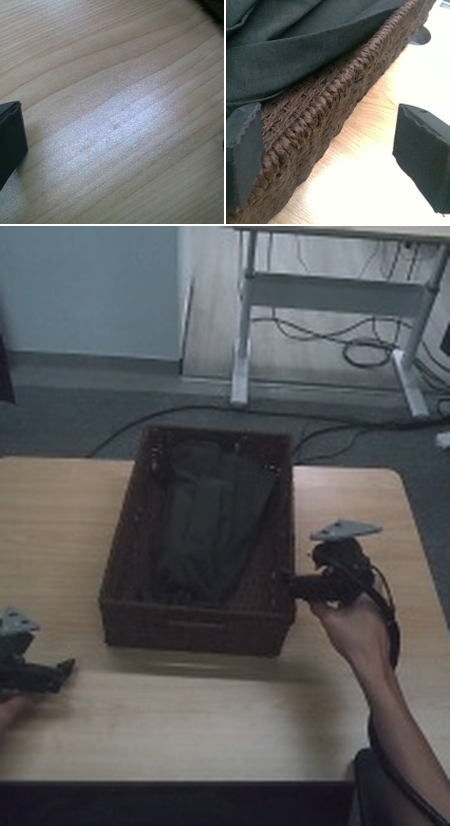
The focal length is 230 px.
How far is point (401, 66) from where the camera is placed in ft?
0.97

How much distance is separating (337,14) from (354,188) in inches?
6.70

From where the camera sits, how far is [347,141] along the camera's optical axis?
23.3 cm

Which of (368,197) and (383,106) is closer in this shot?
(368,197)

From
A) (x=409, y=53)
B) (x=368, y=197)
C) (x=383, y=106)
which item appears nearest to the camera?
(x=368, y=197)

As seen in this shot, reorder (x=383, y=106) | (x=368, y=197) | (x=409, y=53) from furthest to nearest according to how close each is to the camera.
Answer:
(x=409, y=53)
(x=383, y=106)
(x=368, y=197)

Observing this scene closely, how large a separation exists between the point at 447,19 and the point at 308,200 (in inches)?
12.85

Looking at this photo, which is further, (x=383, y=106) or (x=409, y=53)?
(x=409, y=53)

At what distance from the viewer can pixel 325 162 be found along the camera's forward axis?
8.56 inches

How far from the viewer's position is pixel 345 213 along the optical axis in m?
0.20

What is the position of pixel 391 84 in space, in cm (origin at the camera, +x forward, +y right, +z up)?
(27.9, 6.1, 3.2)

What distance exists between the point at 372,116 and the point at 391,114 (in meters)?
0.02

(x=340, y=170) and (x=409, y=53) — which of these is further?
(x=409, y=53)

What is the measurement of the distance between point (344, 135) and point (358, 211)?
71 millimetres

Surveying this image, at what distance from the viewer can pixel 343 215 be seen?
19.8cm

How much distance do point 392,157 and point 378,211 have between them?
52 millimetres

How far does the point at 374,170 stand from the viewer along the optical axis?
222 millimetres

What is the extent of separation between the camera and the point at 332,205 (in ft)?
0.66

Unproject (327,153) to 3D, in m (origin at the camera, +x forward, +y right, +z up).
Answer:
(0.222, -0.010, -0.040)

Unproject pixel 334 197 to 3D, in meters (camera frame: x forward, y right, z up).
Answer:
(0.203, -0.004, -0.075)

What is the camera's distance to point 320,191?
204 mm

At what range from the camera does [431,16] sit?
35.8 centimetres
